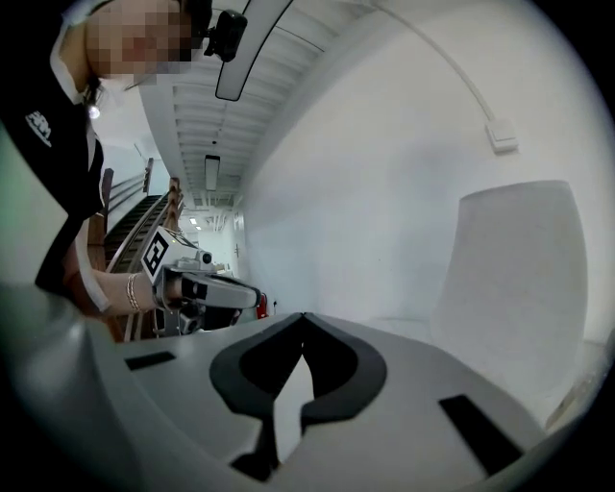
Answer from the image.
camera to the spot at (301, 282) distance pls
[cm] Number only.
111.9
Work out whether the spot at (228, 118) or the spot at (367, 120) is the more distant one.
spot at (228, 118)
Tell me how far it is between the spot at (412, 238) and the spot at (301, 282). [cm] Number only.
84.6
